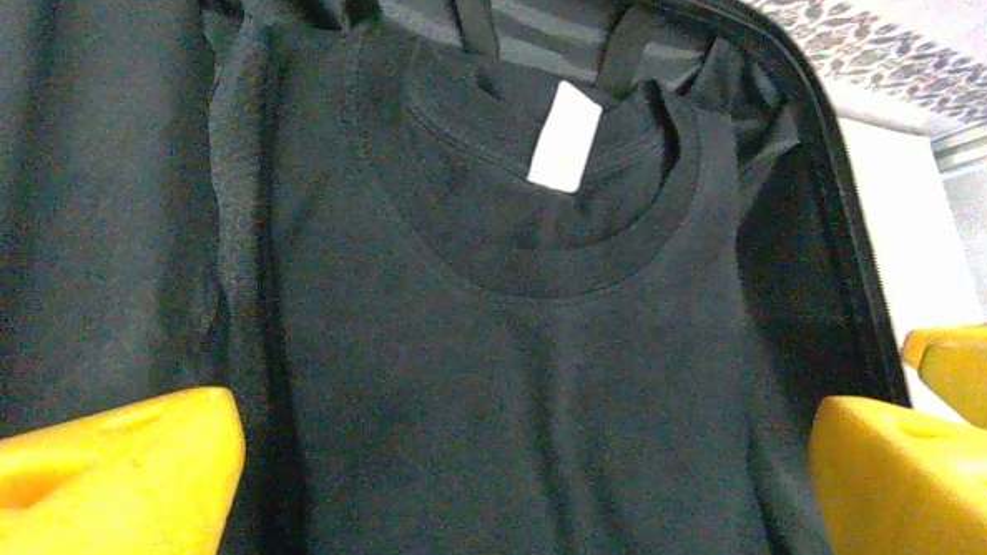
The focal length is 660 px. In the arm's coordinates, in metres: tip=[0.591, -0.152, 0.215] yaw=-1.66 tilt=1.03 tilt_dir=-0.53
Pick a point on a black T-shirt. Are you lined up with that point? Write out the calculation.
Black T-shirt: at (499, 349)
Going straight down, the gripper lands at: (252, 457)
Error right in the picture ≈ 0.086 m
Error up in the picture ≈ 0.042 m
Picture right, in the arm's axes = (cos(yaw), sin(yaw)) = (cos(-1.66), sin(-1.66)) = (-0.089, -0.996)
Picture up, in the arm's axes = (-sin(yaw), cos(yaw)) = (0.996, -0.089)
Move = error right * picture right + error up * picture up = 0.086 * (-0.089, -0.996) + 0.042 * (0.996, -0.089) = (0.034, -0.089) m
New position = tip + move = (0.591, -0.152) + (0.034, -0.089) = (0.625, -0.241) m
Distance to move = sqrt(0.034^2 + (-0.089)^2) = 0.095 m
Lined up (within 0.02 m)? 0.095 >= 0.02, so no
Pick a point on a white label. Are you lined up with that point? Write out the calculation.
White label: at (564, 140)
Going straight down, the gripper lands at: (252, 457)
Error right in the picture ≈ 0.106 m
Error up in the picture ≈ 0.135 m
Picture right, in the arm's axes = (cos(yaw), sin(yaw)) = (cos(-1.66), sin(-1.66)) = (-0.089, -0.996)
Picture up, in the arm's axes = (-sin(yaw), cos(yaw)) = (0.996, -0.089)
Move = error right * picture right + error up * picture up = 0.106 * (-0.089, -0.996) + 0.135 * (0.996, -0.089) = (0.125, -0.118) m
New position = tip + move = (0.591, -0.152) + (0.125, -0.118) = (0.716, -0.270) m
Distance to move = sqrt(0.125^2 + (-0.118)^2) = 0.172 m
Lined up (within 0.02 m)? 0.172 >= 0.02, so no
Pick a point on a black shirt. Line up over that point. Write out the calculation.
Black shirt: at (549, 383)
Going straight down, the gripper lands at: (252, 457)
Error right in the picture ≈ 0.109 m
Error up in the picture ≈ 0.031 m
Picture right, in the arm's axes = (cos(yaw), sin(yaw)) = (cos(-1.66), sin(-1.66)) = (-0.089, -0.996)
Picture up, in the arm's axes = (-sin(yaw), cos(yaw)) = (0.996, -0.089)
Move = error right * picture right + error up * picture up = 0.109 * (-0.089, -0.996) + 0.031 * (0.996, -0.089) = (0.021, -0.111) m
New position = tip + move = (0.591, -0.152) + (0.021, -0.111) = (0.612, -0.263) m
Distance to move = sqrt(0.021^2 + (-0.111)^2) = 0.113 m
Already lined up (within 0.02 m)? 0.113 >= 0.02, so no
